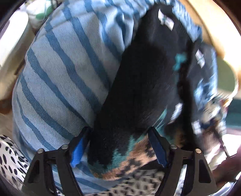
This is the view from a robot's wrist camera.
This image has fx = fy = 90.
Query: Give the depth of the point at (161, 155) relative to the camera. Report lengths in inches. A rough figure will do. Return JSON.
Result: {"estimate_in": 3}
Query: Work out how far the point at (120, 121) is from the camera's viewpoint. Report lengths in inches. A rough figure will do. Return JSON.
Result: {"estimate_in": 4}
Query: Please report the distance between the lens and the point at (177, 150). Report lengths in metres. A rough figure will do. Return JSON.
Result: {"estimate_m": 0.06}
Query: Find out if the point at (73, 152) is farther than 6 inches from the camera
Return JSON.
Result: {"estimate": false}
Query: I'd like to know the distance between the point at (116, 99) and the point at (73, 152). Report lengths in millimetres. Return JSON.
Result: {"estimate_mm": 74}
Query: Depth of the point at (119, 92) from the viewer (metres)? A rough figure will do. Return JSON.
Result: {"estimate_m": 0.11}
